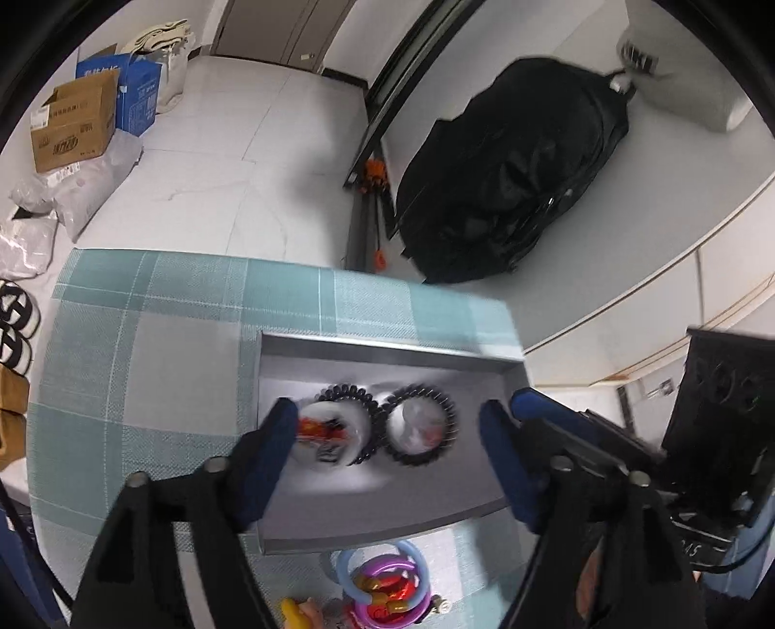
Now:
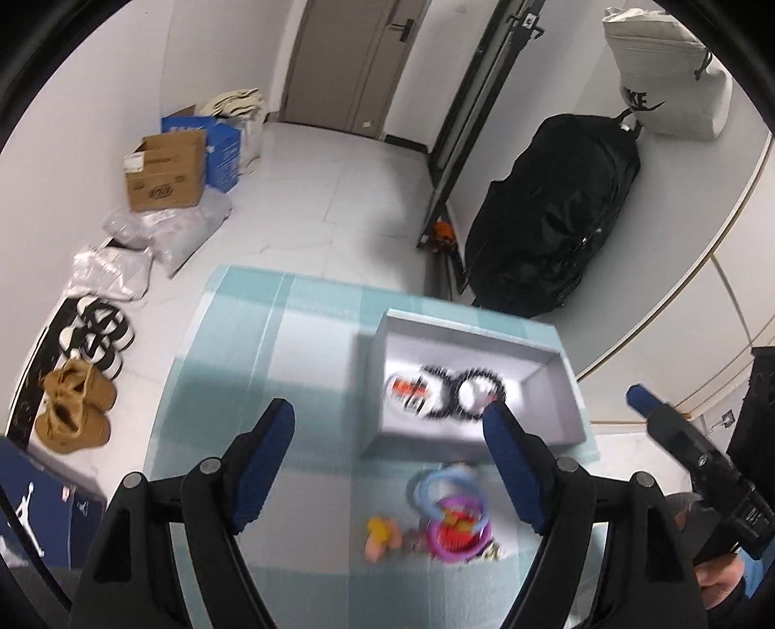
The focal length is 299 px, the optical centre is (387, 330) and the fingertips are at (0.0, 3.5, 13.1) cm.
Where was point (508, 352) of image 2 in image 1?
[452, 365]
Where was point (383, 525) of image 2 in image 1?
[299, 614]
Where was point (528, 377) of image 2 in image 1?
[479, 389]
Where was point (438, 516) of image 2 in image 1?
[364, 598]
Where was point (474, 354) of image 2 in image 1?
[406, 369]
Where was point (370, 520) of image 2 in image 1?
[282, 604]
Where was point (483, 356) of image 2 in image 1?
[418, 371]
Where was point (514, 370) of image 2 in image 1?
[461, 382]
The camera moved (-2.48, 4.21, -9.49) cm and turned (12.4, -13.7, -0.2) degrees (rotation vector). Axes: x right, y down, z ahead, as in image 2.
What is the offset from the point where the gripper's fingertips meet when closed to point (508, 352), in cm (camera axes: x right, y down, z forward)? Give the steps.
Match in image 1: (452, 365)
Lens distortion: small
With the camera's turn undone = (452, 365) rotated by (-12.4, 13.7, 0.2) degrees = (539, 441)
Shift in y = 441 − 352 = 89 px
Pixels from centre = 441 − 330 = 111 px
Depth = (focal length × move down − pixels from centre × move ahead) ÷ shift = (299 × 4.21 − 111 × (-9.49)) ÷ 89 = (1258.79 − (-1053.39)) ÷ 89 = 2312.18 ÷ 89 = 26.0 cm
Right of the camera ≈ 11.2 cm
Down from the camera ≈ 2.1 cm
From the fingertips = (right, down, depth) − fingertips = (11.2, 2.1, 26.0) − (0.0, 3.5, 13.1) = (11.2, -1.4, 12.9) cm
Between the fingers? no
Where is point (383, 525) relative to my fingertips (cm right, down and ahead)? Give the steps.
Match in image 1: (299, 614)
Lens distortion: too large to triangulate
Estimated depth ≈ 16.5 cm
Right of the camera ≈ -0.2 cm
Down from the camera ≈ 12.8 cm
From the fingertips = (right, down, depth) − fingertips = (-0.2, 12.8, 16.5) − (0.0, 3.5, 13.1) = (-0.2, 9.3, 3.4) cm
Between the fingers? no
